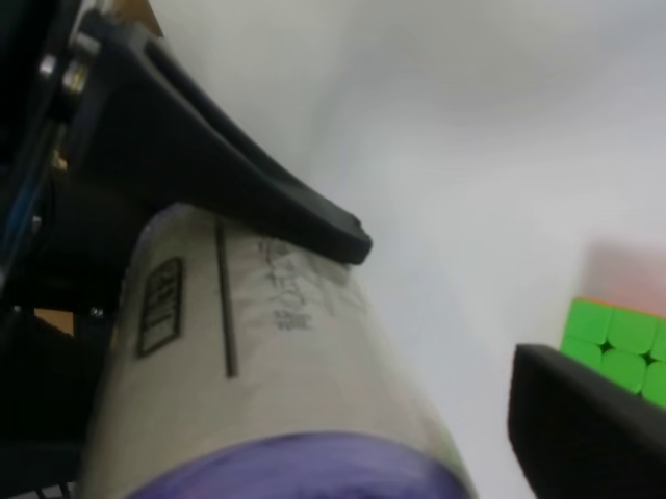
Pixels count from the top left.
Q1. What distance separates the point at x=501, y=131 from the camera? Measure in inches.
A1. 14.4

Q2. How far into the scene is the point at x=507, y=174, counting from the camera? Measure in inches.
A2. 14.3

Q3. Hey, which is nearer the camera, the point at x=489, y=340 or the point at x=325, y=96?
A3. point at x=489, y=340

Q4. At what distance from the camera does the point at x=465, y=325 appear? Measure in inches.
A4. 14.5

